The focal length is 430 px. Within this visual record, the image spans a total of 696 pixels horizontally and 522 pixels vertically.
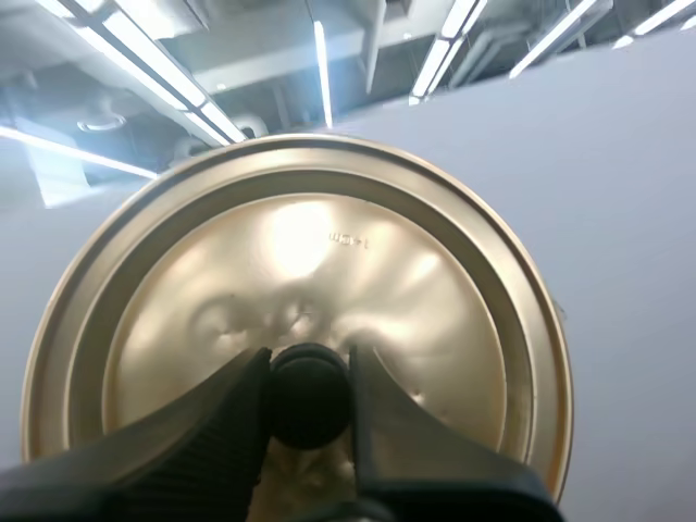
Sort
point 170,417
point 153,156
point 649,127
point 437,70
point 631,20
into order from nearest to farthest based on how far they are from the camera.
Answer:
1. point 170,417
2. point 649,127
3. point 437,70
4. point 153,156
5. point 631,20

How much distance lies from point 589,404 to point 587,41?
5.469 m

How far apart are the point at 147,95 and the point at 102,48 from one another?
1.285 m

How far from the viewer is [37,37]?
204.3 centimetres

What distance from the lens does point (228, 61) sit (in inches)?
152.31

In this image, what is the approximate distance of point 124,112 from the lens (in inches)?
135.35

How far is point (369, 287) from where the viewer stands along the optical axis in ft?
0.480

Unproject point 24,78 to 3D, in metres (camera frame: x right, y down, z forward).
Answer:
(-2.083, -1.139, 2.636)

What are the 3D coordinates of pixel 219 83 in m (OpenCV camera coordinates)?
(-1.346, -1.742, 4.142)

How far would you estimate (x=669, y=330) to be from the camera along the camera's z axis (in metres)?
0.459

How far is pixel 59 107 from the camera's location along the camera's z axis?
315.5cm

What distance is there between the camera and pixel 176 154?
4088 millimetres

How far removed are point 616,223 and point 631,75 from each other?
155mm

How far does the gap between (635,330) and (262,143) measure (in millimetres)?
473

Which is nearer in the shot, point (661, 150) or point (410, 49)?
point (661, 150)

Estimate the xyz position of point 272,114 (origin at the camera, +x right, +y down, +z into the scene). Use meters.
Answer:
(-0.873, -1.521, 4.420)

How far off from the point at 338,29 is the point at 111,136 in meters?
2.366

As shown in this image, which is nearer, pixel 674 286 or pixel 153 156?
pixel 674 286

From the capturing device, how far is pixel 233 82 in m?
4.168

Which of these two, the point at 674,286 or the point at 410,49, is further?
the point at 410,49

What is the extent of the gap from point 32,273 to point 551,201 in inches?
21.35

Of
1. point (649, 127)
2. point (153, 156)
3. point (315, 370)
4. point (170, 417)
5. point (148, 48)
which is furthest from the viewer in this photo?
point (153, 156)

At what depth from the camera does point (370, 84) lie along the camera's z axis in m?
4.758
